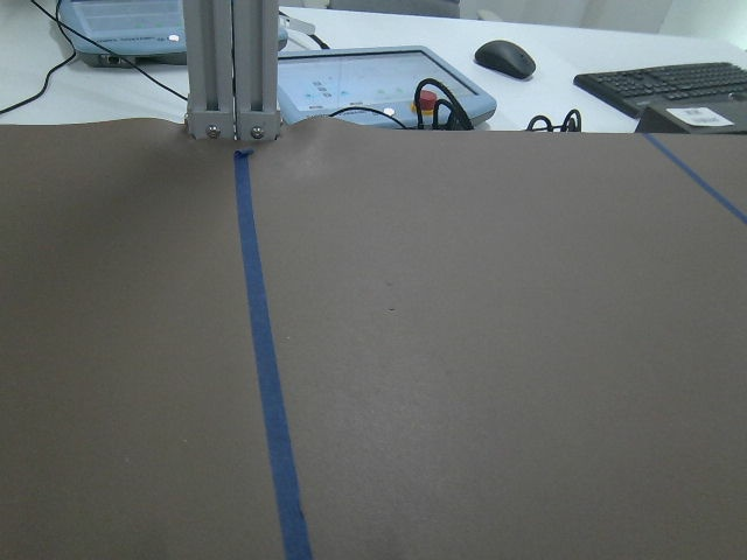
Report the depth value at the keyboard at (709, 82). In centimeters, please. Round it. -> The distance between the lens and the keyboard at (709, 82) is 94cm.
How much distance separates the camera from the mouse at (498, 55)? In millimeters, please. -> The distance between the lens and the mouse at (498, 55) is 874mm.
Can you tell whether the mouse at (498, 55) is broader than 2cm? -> yep
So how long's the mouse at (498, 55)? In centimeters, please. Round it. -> Physically, the mouse at (498, 55) is about 9cm in length.
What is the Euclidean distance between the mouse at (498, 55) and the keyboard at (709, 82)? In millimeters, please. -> The mouse at (498, 55) and the keyboard at (709, 82) are 390mm apart.
